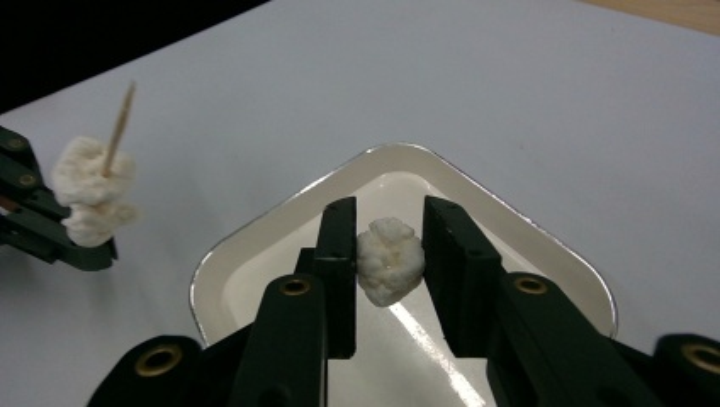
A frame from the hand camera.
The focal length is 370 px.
Measured from the camera, the tray at 255,246 is 20.5 cm away.
From the camera's viewpoint, the farther of the point at 145,311 and the white puff at 389,260 is the point at 145,311.
Looking at the point at 331,190 and the point at 376,73, what sits nearer the lens is the point at 331,190.
In this image, the depth of the point at 260,238 is roughly 20.5 cm.
With the point at 656,289 set to zero depth, the point at 719,104 sits at 6.0 cm.
The image puts the point at 99,250 at a depth of 17.4 cm.
In the real scene, the white puff at 389,260 and the tray at 255,246 are separated by 13.7 cm, point to point.
